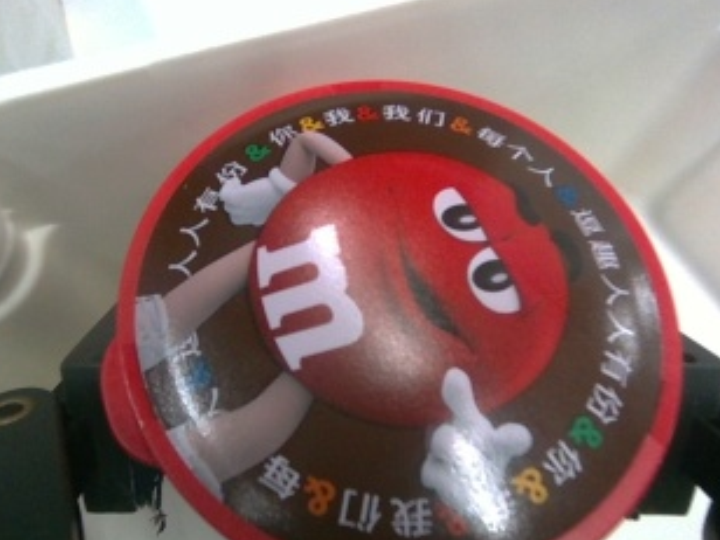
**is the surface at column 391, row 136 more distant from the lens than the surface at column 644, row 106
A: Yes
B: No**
B: No

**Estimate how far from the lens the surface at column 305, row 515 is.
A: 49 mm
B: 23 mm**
A: 49 mm

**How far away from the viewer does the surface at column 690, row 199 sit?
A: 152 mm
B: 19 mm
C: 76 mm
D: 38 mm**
A: 152 mm

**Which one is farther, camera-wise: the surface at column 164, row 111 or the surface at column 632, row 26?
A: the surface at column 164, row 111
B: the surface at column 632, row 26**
B: the surface at column 632, row 26

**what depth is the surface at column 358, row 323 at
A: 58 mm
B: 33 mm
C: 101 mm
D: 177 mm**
A: 58 mm

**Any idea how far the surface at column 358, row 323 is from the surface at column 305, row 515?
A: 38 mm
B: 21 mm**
B: 21 mm

